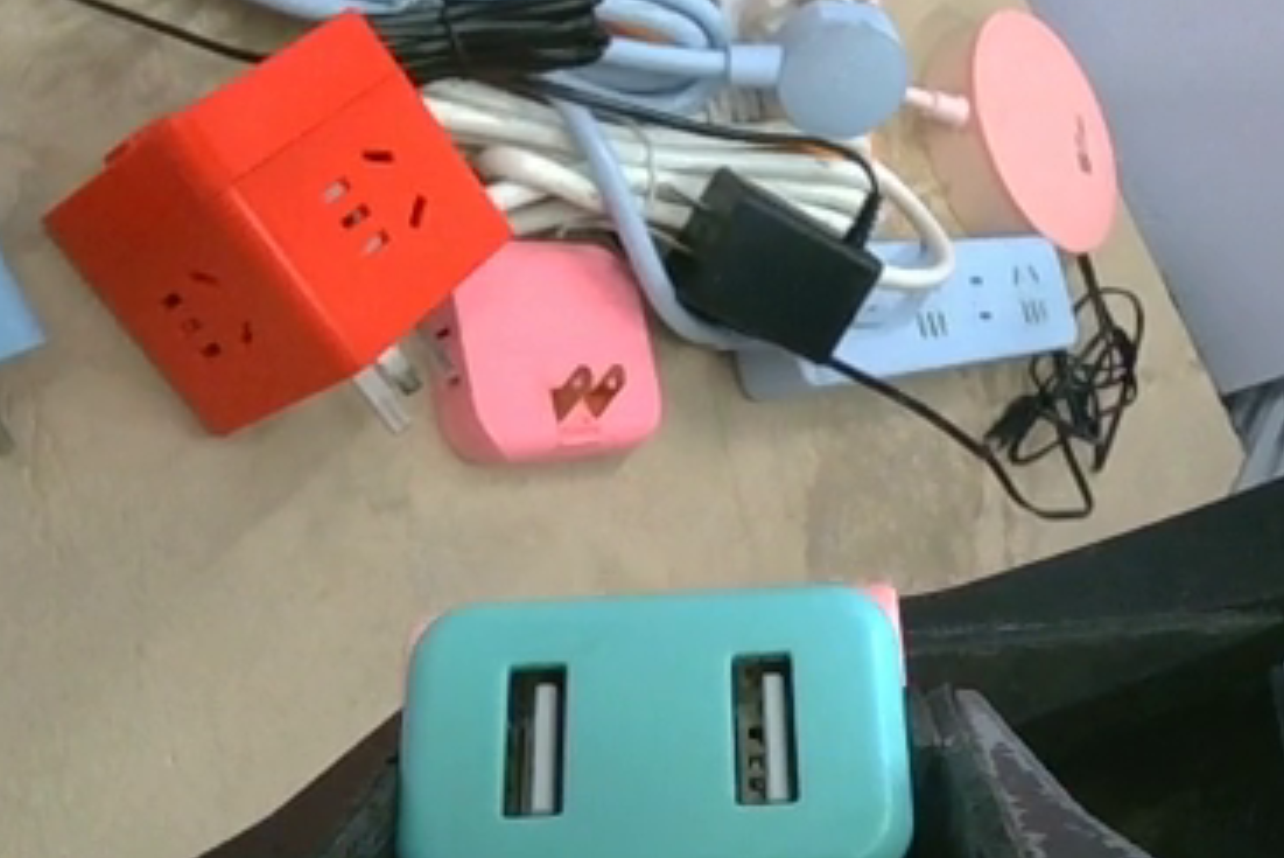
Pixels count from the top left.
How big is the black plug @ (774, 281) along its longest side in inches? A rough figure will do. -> I'd say 2 inches.
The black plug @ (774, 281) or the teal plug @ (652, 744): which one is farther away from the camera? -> It would be the black plug.
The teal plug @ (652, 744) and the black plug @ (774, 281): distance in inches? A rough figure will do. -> Estimated: 12 inches.
